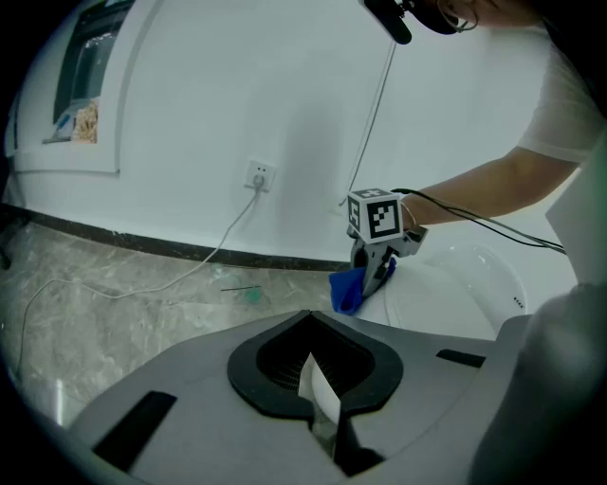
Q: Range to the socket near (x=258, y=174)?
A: ~42.9 cm
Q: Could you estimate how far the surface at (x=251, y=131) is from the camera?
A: ~34.6 cm
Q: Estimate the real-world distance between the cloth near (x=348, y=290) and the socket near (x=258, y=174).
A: ~42.7 cm
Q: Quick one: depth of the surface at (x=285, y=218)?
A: ~55.6 cm
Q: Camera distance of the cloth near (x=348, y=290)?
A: ~24.8 cm
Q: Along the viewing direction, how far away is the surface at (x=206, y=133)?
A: ~30.4 cm
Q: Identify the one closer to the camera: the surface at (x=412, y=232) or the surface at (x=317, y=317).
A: the surface at (x=317, y=317)
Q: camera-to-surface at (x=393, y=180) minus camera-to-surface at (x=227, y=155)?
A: ~23.1 cm
